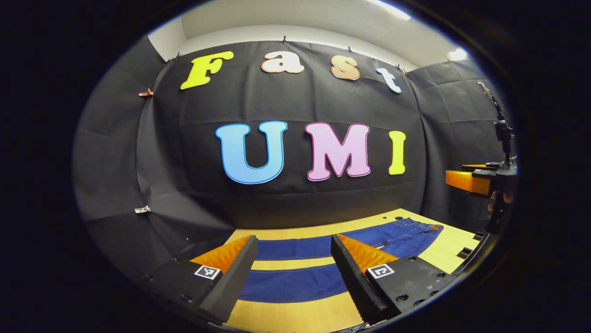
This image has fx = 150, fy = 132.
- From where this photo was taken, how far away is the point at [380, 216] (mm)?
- approx. 840 millimeters
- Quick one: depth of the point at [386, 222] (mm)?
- approx. 745 millimeters
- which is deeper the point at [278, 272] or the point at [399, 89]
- the point at [399, 89]
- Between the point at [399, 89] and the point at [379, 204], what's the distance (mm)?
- approx. 963 millimeters
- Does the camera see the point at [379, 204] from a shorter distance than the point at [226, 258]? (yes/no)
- no
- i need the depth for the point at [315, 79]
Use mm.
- approx. 690 millimeters
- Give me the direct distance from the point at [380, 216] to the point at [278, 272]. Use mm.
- approx. 778 millimeters
